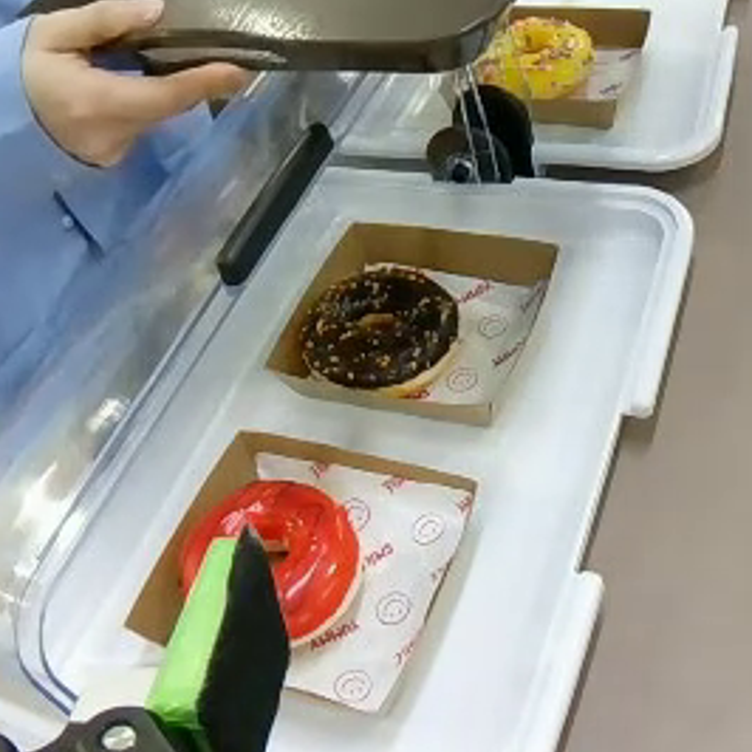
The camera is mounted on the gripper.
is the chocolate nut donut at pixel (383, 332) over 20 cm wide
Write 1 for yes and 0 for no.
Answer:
0
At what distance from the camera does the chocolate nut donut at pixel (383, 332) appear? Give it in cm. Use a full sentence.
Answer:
The camera sees the chocolate nut donut at pixel (383, 332) at a depth of 58.8 cm.
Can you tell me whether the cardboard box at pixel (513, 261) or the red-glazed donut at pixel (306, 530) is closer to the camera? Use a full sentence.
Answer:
Weighing the cardboard box at pixel (513, 261) against the red-glazed donut at pixel (306, 530) for camera distance, the nearer is the red-glazed donut.
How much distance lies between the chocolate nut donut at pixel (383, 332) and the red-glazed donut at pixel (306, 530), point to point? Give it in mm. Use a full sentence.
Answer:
A straight line from the chocolate nut donut at pixel (383, 332) to the red-glazed donut at pixel (306, 530) would be 139 mm long.
